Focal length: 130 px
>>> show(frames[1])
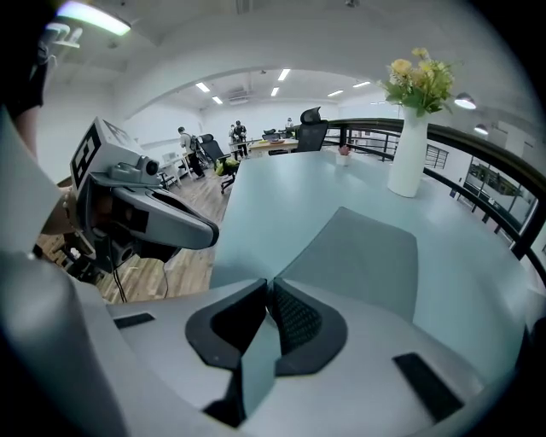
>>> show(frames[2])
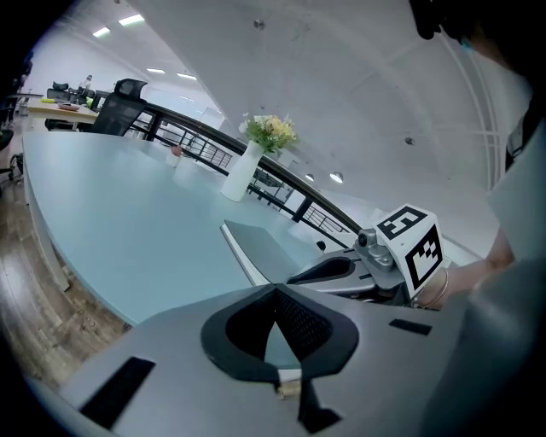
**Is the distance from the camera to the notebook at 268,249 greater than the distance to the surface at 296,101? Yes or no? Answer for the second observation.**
No.

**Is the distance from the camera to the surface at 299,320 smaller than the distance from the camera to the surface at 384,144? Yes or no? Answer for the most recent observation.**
Yes.

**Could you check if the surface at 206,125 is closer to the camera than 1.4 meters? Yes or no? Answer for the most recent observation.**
Yes.

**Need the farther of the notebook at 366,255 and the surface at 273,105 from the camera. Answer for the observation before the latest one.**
The surface at 273,105.

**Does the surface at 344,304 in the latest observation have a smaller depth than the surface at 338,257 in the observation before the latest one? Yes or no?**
Yes.

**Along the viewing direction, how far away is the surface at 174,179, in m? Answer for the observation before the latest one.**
About 3.45 meters.

